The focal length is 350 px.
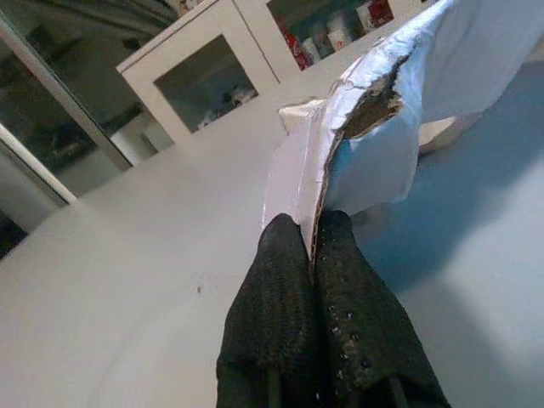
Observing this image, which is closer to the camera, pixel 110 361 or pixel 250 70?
pixel 110 361

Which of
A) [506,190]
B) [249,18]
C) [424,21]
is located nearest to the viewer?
[424,21]

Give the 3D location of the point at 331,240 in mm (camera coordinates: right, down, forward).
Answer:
(12, 8, 77)

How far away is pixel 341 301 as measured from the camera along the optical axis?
0.063 m

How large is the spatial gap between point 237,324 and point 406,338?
0.097 ft

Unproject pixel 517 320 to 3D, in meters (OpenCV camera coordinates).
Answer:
(0.060, 0.029, 0.085)

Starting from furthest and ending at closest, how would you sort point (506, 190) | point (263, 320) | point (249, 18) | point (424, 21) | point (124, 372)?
point (249, 18), point (124, 372), point (506, 190), point (424, 21), point (263, 320)

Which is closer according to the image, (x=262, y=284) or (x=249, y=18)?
(x=262, y=284)

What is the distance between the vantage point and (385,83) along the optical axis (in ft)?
0.279

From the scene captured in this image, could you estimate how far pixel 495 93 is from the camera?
138 mm

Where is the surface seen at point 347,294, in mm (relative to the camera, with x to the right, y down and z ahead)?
(13, 17, 64)

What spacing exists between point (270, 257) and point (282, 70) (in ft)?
3.043

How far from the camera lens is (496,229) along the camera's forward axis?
0.110 meters

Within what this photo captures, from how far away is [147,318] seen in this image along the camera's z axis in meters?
0.175

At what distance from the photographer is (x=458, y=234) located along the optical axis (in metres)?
0.114

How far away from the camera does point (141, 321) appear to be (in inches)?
6.91

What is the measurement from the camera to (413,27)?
89 mm

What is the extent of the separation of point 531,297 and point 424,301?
2.6 centimetres

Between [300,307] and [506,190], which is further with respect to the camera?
[506,190]

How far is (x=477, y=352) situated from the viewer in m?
0.083

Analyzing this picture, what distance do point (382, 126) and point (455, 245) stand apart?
0.051 meters

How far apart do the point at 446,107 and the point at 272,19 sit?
2.782ft

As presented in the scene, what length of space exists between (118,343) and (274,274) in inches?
5.48
